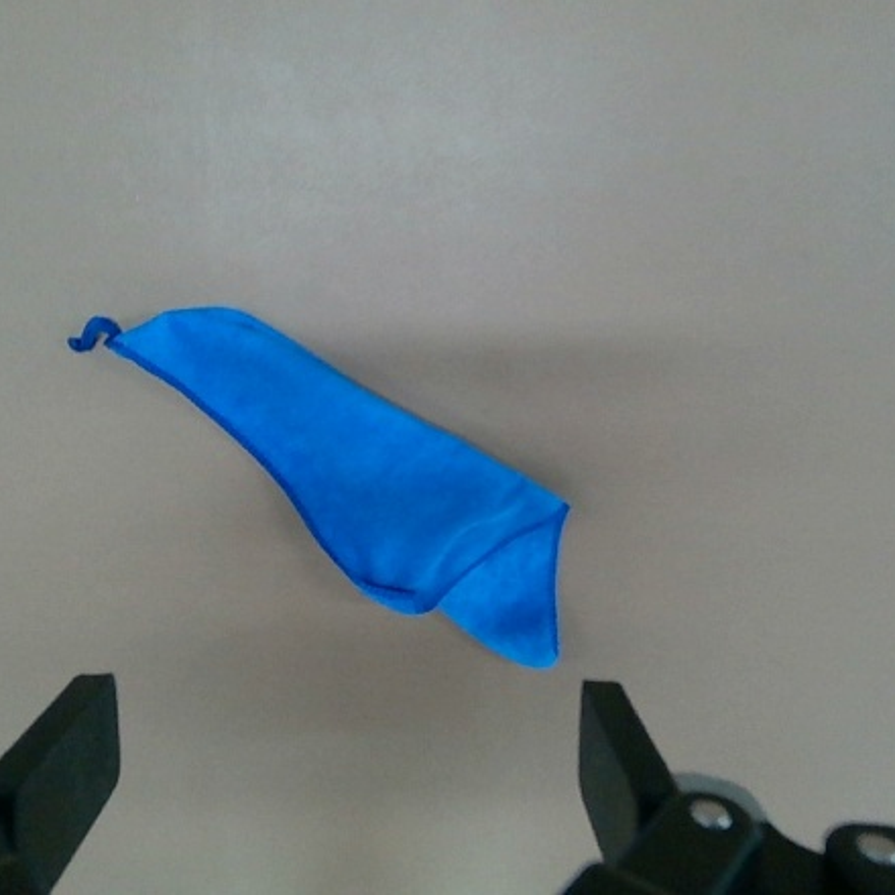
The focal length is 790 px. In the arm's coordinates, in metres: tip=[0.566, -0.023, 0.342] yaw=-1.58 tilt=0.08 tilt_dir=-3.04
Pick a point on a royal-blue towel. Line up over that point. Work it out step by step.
Royal-blue towel: pixel (428, 519)
Where the gripper would land: (380, 400)
Offset right in the image ≈ 0.030 m
Offset up in the image ≈ -0.077 m
Image right, in the arm's axes = (cos(yaw), sin(yaw)) = (cos(-1.58), sin(-1.58)) = (-0.009, -1.000)
Image up, in the arm's axes = (-sin(yaw), cos(yaw)) = (1.000, -0.009)
Move = offset right × image right + offset up × image up = 0.030 × (-0.009, -1.000) + (-0.077) × (1.000, -0.009) = (-0.077, -0.029) m
Goal = tip + move = (0.566, -0.023) + (-0.077, -0.029) = (0.489, -0.052) m
Distance to move = √((-0.077)² + (-0.029)²) = 0.082 m
Lined up to begin with (within 0.02 m)? 0.082 ≥ 0.02, so no
